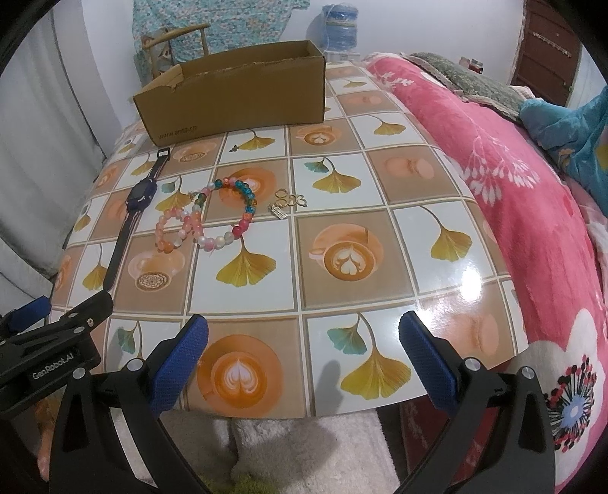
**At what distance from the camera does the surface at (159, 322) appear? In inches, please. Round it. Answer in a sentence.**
The surface at (159, 322) sits 7in from the camera.

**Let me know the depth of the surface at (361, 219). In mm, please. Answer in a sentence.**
The surface at (361, 219) appears at a camera distance of 225mm.

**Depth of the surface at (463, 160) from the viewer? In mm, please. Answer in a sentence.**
The surface at (463, 160) lies at roughly 280mm from the camera.

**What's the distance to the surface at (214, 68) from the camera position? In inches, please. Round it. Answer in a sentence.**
The distance between the lens and the surface at (214, 68) is 15in.

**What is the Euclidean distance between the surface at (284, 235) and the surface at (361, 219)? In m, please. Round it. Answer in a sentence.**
The vector from the surface at (284, 235) to the surface at (361, 219) has a length of 0.08m.

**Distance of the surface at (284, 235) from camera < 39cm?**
yes

